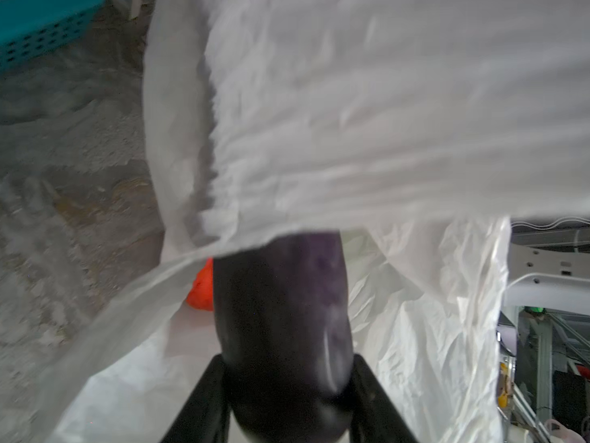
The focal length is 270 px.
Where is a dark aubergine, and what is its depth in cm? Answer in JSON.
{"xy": [302, 330], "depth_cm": 7.2}
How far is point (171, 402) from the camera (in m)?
0.245
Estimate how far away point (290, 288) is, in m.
0.074
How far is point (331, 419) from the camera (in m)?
0.071
